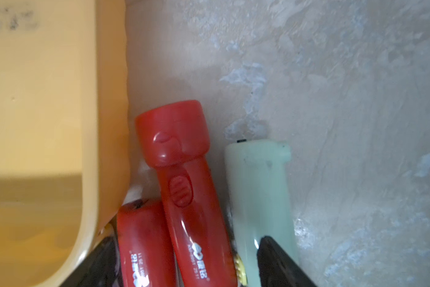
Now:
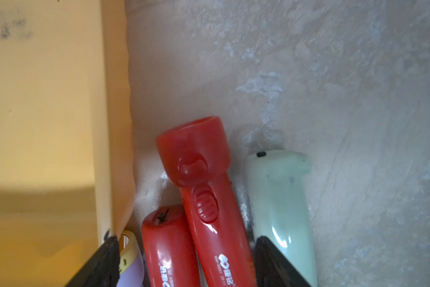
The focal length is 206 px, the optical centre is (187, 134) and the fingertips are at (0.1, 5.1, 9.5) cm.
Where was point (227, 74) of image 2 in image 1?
[211, 65]
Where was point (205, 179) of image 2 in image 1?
[180, 160]
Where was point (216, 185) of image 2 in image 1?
[192, 168]
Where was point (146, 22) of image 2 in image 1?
[137, 15]
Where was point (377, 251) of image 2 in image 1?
[371, 256]
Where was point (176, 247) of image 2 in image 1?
[150, 235]
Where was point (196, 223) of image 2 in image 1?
[170, 208]
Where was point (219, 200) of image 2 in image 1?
[195, 185]
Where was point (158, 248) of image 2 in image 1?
[130, 234]
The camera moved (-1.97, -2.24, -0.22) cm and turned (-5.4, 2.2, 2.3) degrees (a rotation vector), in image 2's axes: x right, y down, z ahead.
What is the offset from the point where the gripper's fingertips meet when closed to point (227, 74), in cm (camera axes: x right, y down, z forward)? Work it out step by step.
Match in image 1: (211, 65)
Lens distortion: small
Without the rotation = (211, 65) rotated by (5.4, -2.2, -2.3) degrees = (200, 42)
Shift in y = 42 - 74 = -32 px
Pixels from centre = 42 - 134 = -92 px
Depth = (focal length * move down - pixels from centre * move ahead) / shift = (206 * (-2.24) - (-92) * (-0.22)) / (-32) = (-461.44 - 20.24) / (-32) = -481.68 / (-32) = 15.1 cm
Right of the camera: about 2.9 cm
Down from the camera: about -4.1 cm
Offset = (right, down, depth) - fingertips = (2.9, -4.1, 15.1) - (0.1, 5.1, 9.5) = (2.8, -9.2, 5.6) cm
Between the fingers? no
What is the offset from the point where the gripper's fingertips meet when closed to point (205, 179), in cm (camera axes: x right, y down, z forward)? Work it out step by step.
Match in image 1: (180, 160)
Lens distortion: small
Without the rotation = (180, 160) rotated by (5.4, -2.2, -2.3) degrees = (173, 141)
Shift in y = 141 - 179 = -38 px
Pixels from centre = 141 - 134 = 7 px
Depth = (focal length * move down - pixels from centre * move ahead) / shift = (206 * (-2.24) - 7 * (-0.22)) / (-38) = (-461.44 - (-1.54)) / (-38) = -459.9 / (-38) = 12.1 cm
Right of the camera: about 1.1 cm
Down from the camera: about 2.4 cm
Offset = (right, down, depth) - fingertips = (1.1, 2.4, 12.1) - (0.1, 5.1, 9.5) = (1.0, -2.7, 2.6) cm
Between the fingers? no
